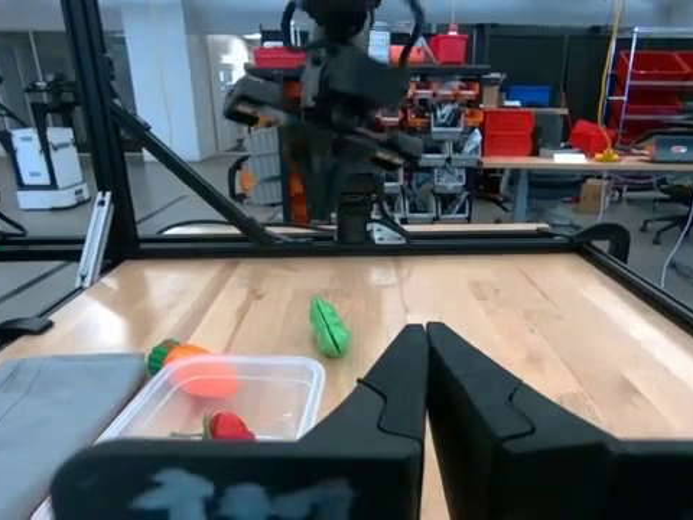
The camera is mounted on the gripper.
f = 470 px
Input: Quick one: depth of the spot at pixel (478, 484)? (Unit: millimetres) No need to be exact. Answer in JSON.
Output: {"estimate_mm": 65}
Input: Next, the distance between the spot at pixel (605, 356) and the spot at pixel (244, 370). (Unit: millimetres) No need to be exact. Answer in JSON.
Output: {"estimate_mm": 328}
Input: What's the depth to the spot at pixel (420, 409)? (Unit: millimetres) No need to be exact. Answer in JSON.
Output: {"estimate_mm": 65}
Input: Which is the more faraway one, the spot at pixel (147, 142) or the spot at pixel (244, 370)? Answer in JSON.
Output: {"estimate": "spot at pixel (147, 142)"}
Input: Which is more close to camera, the spot at pixel (72, 241) or the spot at pixel (605, 356)? Answer in JSON.
Output: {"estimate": "spot at pixel (605, 356)"}
Input: How far away does the spot at pixel (42, 490) sit from the point where this was shot? (Unit: millimetres) No need to be exact. Answer in JSON.
Output: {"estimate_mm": 298}
Input: Measure the spot at pixel (42, 490) to the spot at pixel (147, 142), straight line. (Unit: millimetres) No need to be exact. Answer in JSON.
Output: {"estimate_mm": 480}
